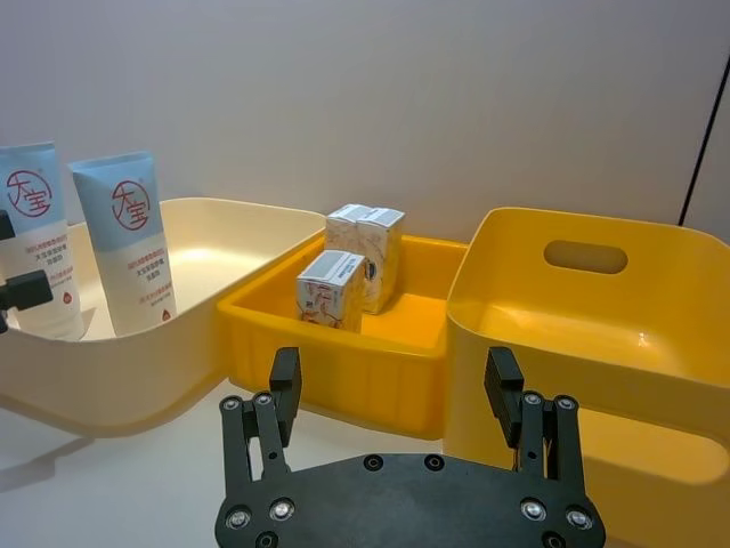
- far object the spot at <24, 114> vs the spot at <566, 105>: The spot at <24, 114>
- farther object (the spot at <347, 109> | the spot at <622, 494>): The spot at <347, 109>
- depth at the spot at <134, 188>: 34.2 cm
- the spot at <517, 430> z-depth: 14.4 cm
- the spot at <234, 185> camera depth: 60.6 cm
- 3D distance between the spot at <234, 185> and the spot at <566, 105>: 41.4 cm
